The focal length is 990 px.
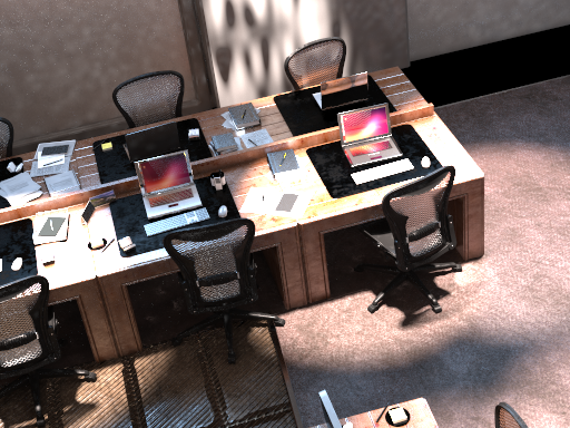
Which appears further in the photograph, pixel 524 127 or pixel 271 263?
pixel 524 127

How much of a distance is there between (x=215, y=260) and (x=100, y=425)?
1283mm

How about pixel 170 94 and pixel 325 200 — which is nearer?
pixel 325 200

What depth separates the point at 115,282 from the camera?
656cm

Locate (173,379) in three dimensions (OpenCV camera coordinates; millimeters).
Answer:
(-747, 1103, 6709)

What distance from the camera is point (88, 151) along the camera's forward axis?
771 cm

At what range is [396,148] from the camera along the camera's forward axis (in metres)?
7.21

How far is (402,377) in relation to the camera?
6.47 m

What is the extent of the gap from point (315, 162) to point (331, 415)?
293 cm

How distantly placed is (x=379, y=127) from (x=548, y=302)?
1.75 meters

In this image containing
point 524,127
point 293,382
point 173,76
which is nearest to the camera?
point 293,382

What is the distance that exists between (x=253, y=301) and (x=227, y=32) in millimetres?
3075

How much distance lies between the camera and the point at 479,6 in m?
9.64

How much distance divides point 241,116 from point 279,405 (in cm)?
243

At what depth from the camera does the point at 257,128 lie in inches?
303

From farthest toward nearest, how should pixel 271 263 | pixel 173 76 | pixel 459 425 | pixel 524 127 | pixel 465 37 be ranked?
pixel 465 37 → pixel 524 127 → pixel 173 76 → pixel 271 263 → pixel 459 425

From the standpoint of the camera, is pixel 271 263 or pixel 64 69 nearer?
pixel 271 263

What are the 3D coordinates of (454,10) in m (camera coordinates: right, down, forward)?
(1.67, -2.00, 9.60)

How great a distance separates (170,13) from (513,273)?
12.8 feet

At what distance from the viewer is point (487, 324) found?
6758 millimetres

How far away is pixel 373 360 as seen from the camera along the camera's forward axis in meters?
6.61

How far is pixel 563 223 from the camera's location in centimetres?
750

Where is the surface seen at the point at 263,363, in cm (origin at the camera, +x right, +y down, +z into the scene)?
(-14, 100, 672)
